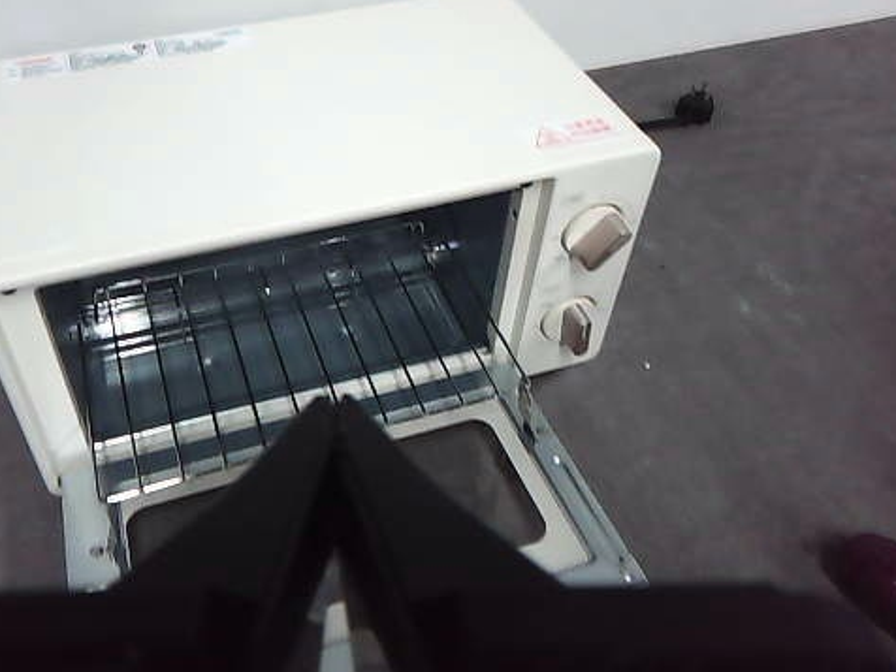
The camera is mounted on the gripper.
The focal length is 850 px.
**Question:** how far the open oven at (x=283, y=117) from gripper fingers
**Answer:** Distance is 15 in.

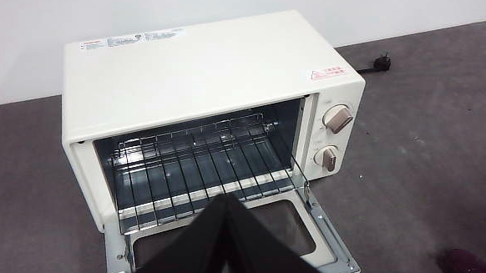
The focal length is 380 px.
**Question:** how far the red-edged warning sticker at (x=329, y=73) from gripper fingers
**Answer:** Distance is 15 in.

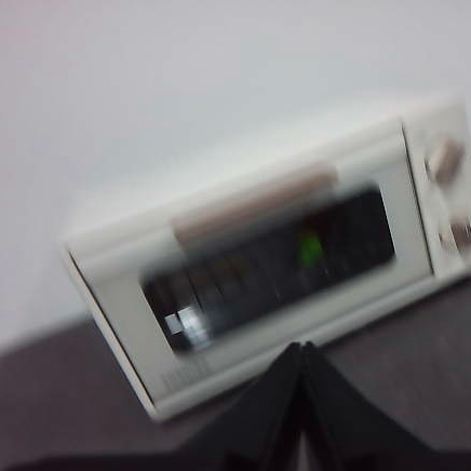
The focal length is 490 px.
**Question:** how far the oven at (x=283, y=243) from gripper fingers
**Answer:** Distance is 12 in.

